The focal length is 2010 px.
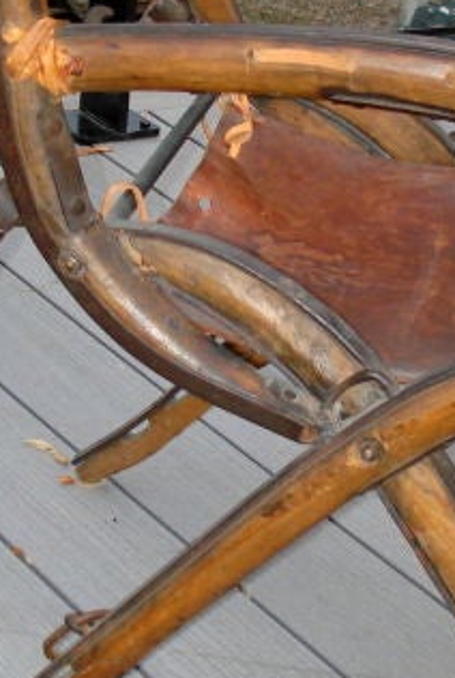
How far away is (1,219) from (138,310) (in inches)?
5.5

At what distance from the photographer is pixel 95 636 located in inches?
60.4

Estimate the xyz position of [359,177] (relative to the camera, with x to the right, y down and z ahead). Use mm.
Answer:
(119, -146, 1800)

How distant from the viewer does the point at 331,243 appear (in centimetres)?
169

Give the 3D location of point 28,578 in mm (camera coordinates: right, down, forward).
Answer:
(-189, 228, 1952)

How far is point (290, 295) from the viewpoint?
1.46m

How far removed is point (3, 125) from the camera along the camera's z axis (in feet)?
4.54

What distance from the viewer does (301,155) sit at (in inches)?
71.5

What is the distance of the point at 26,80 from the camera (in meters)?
1.36

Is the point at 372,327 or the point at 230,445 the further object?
the point at 230,445

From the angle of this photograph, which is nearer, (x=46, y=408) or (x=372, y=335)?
(x=372, y=335)

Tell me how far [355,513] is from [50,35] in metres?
0.89

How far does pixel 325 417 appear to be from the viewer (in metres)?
1.44

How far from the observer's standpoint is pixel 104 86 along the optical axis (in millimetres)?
1374

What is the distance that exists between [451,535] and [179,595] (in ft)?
0.67

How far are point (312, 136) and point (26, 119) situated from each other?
1.77 ft

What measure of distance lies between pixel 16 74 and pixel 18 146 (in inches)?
2.3

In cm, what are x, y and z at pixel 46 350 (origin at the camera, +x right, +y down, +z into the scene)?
(-21, 1, 234)

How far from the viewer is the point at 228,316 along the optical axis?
4.86 ft

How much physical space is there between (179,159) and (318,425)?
57.5 inches

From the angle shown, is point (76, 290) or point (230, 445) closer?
point (76, 290)
